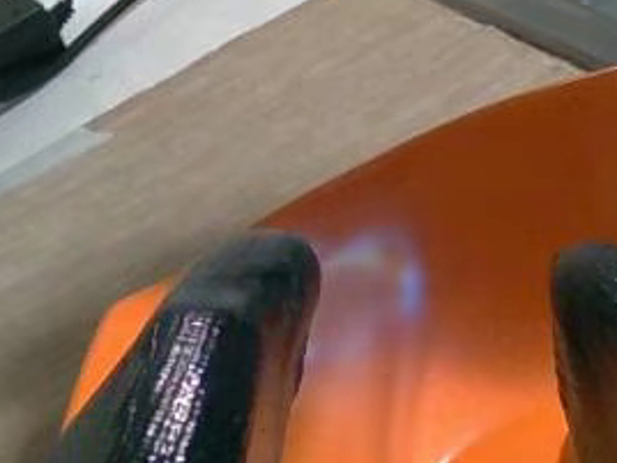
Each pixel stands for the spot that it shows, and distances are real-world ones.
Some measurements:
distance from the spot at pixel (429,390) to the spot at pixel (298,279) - 14.1 centimetres
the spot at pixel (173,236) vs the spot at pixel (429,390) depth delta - 10.8 centimetres
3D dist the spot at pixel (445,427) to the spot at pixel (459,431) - 0.4 centimetres
